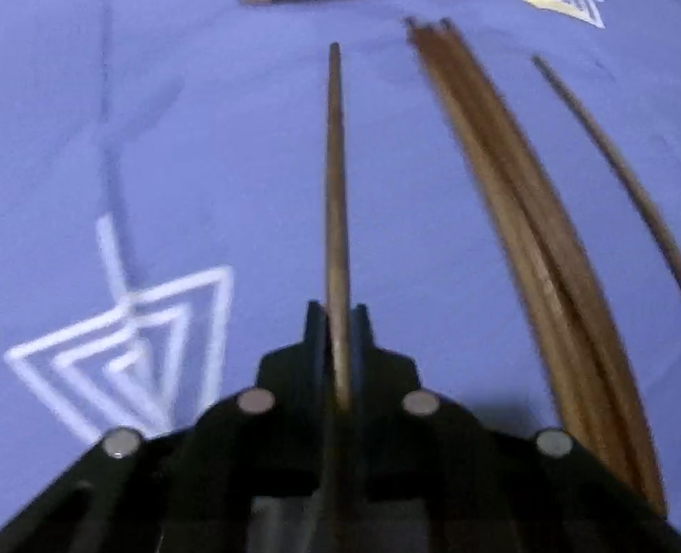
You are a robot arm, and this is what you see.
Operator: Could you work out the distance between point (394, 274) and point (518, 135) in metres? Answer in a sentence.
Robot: From point (394, 274) to point (518, 135) it is 0.086 metres.
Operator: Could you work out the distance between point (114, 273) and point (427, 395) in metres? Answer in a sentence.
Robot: From point (114, 273) to point (427, 395) it is 0.104 metres.
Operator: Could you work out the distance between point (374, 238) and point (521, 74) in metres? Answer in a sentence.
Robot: From point (374, 238) to point (521, 74) it is 0.125 metres.
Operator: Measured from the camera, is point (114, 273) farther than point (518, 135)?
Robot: No
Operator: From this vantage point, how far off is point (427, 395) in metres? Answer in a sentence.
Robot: In this image, the depth of point (427, 395) is roughly 0.087 metres.
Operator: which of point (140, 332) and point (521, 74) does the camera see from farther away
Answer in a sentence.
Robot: Given point (140, 332) and point (521, 74), the farther one from the lens is point (521, 74).
